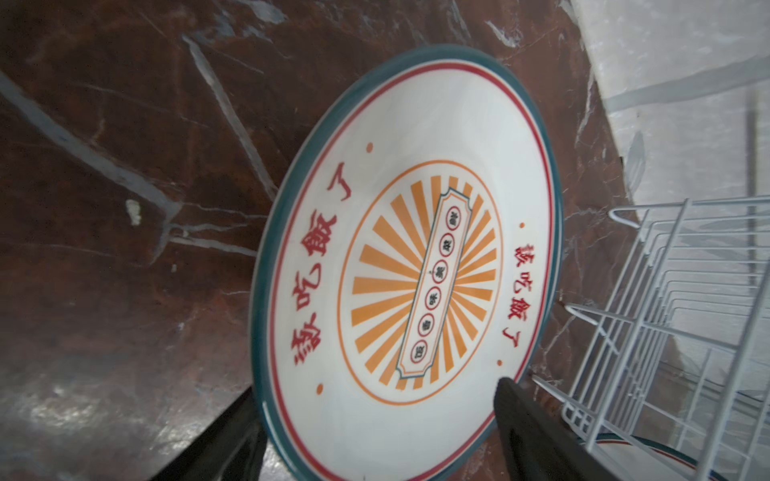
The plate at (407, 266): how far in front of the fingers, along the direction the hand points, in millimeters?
The plate at (407, 266) is 51 millimeters ahead.
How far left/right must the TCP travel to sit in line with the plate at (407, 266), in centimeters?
I'd say 1.2 centimeters right.
